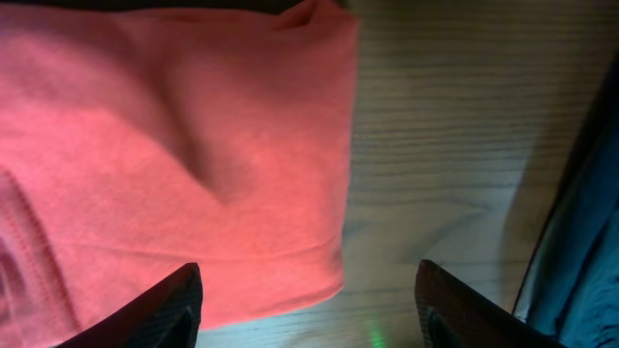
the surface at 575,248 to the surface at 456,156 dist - 10.8 centimeters
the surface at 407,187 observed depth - 17.9 centimeters
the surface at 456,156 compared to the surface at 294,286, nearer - the surface at 294,286
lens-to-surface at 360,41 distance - 13.2 centimeters
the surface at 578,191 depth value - 18.6 centimeters
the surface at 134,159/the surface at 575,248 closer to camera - the surface at 134,159
